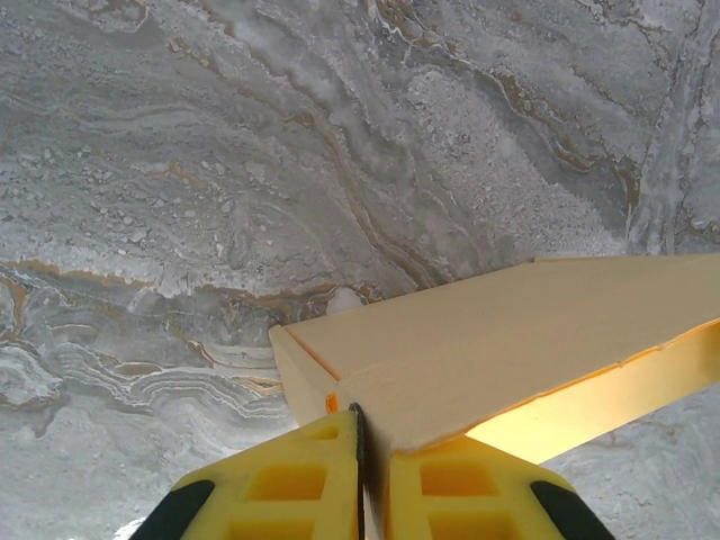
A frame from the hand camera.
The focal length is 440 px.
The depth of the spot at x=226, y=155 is 196 mm.
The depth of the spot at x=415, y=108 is 227 mm.
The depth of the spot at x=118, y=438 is 182 mm.
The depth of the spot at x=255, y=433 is 200 mm.
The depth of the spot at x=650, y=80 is 281 mm.
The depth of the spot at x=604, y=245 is 267 mm.
